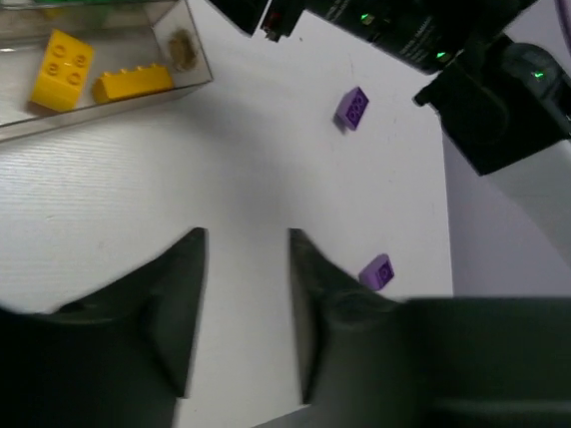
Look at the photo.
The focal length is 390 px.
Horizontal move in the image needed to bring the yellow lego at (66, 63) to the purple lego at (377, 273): right.
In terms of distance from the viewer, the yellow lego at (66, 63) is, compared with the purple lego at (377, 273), closer.
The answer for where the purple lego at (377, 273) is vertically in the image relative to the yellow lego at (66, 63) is down.
